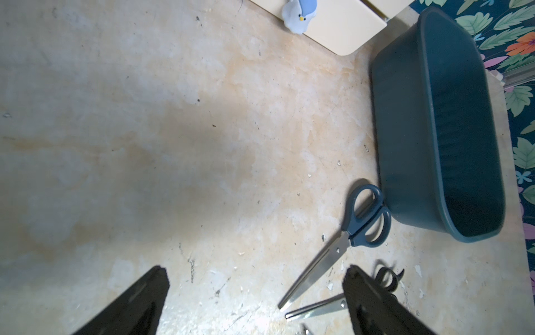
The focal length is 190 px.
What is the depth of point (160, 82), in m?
0.145
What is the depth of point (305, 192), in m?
0.190
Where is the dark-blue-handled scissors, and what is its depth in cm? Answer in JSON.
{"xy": [355, 225], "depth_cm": 20.2}
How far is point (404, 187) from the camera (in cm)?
20.5
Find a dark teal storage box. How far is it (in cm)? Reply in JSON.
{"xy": [432, 206], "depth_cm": 18.2}
